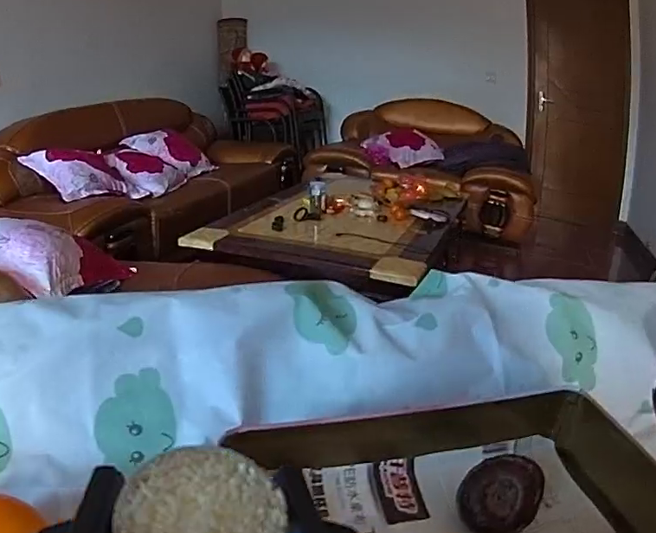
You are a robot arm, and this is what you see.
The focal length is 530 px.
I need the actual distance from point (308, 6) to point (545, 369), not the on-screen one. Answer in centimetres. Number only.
455.1

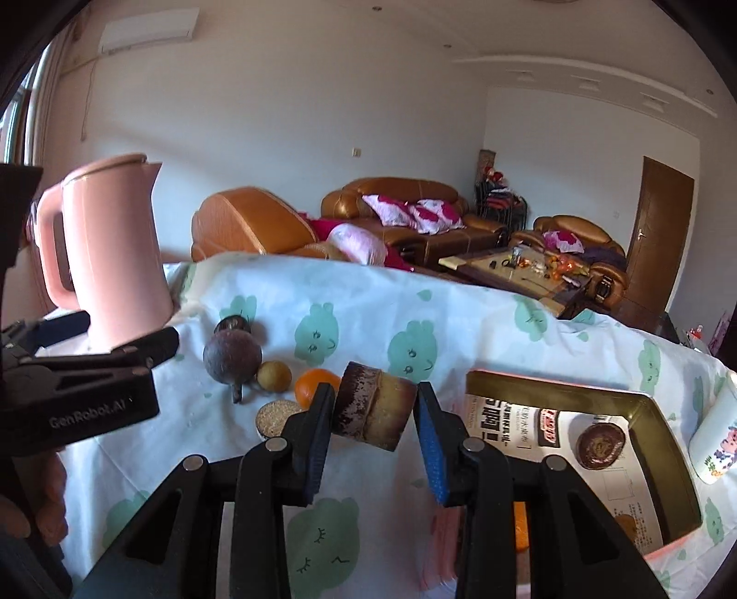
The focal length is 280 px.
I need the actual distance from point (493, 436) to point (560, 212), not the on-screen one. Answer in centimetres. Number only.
438.0

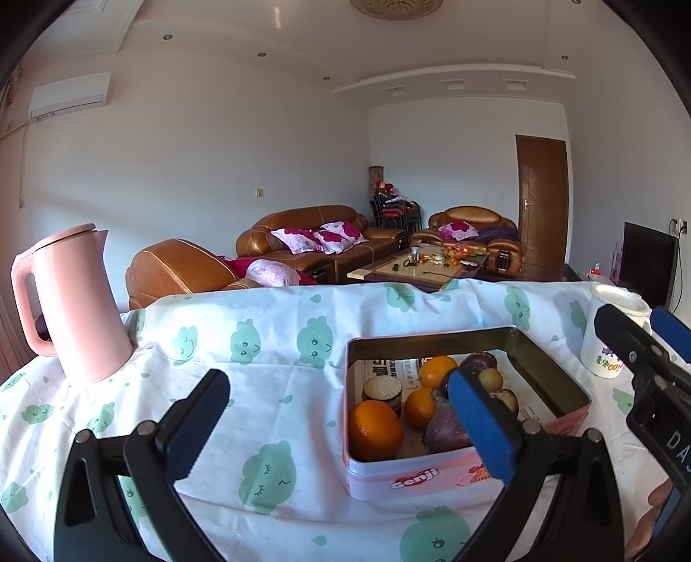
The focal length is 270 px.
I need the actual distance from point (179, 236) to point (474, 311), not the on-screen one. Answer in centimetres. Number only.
246.7

